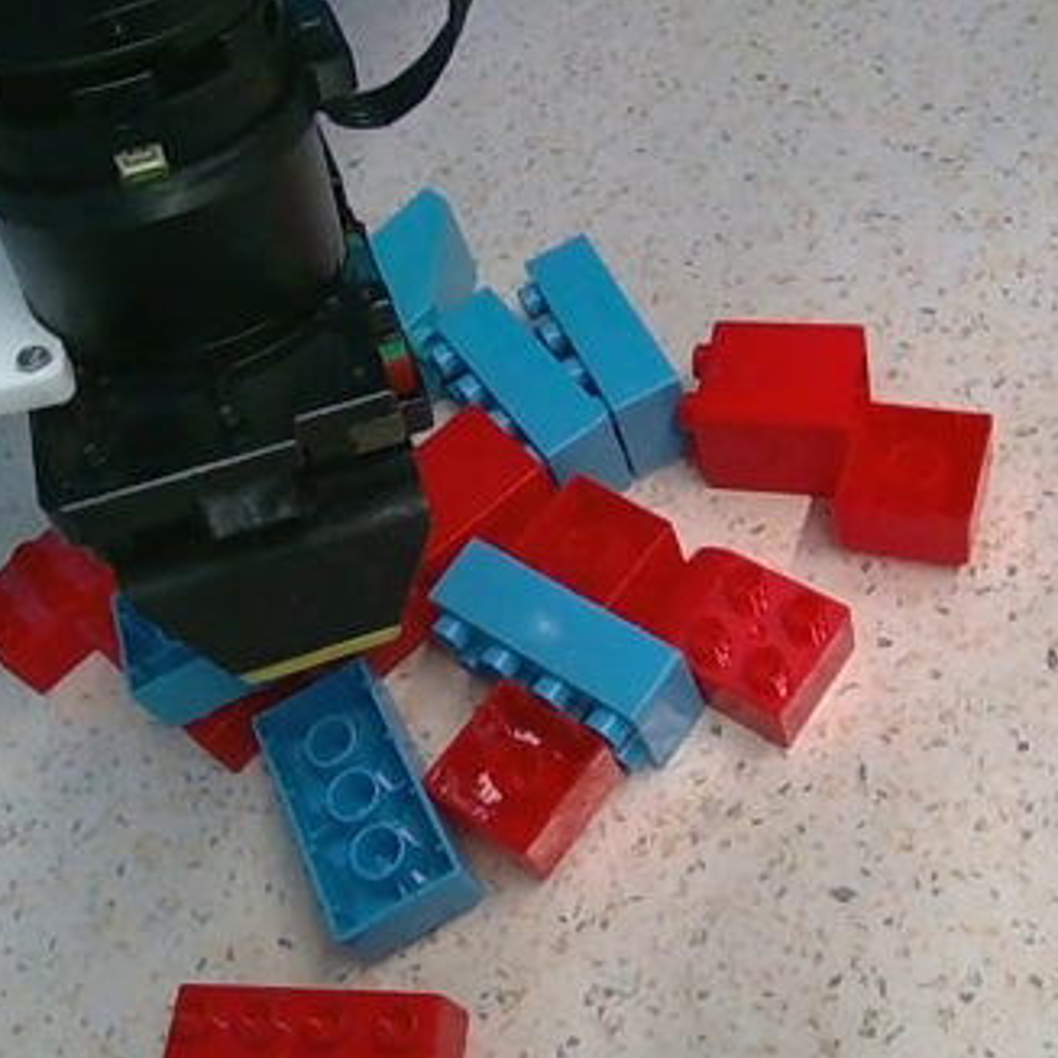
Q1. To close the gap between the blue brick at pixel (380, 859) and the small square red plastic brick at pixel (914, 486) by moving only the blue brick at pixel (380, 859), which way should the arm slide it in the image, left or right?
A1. Right.

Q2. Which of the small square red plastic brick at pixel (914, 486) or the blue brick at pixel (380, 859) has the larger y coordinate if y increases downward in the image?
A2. The blue brick.

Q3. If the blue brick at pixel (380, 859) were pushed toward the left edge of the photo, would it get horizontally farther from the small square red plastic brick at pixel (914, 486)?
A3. Yes.

